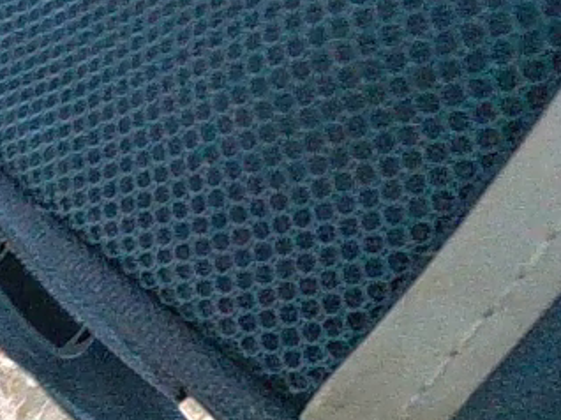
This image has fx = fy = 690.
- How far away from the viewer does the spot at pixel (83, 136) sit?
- 8.9 cm
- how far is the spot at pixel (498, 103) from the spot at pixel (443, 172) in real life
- 0.8 cm
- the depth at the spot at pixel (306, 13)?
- 8.0 cm
